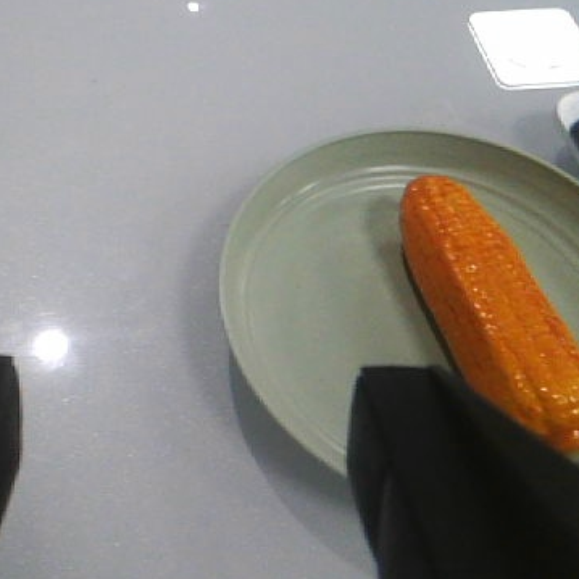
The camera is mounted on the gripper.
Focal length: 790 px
The corn measures four centimetres across.
In the depth comparison of the corn and the plate, the closer one is the corn.
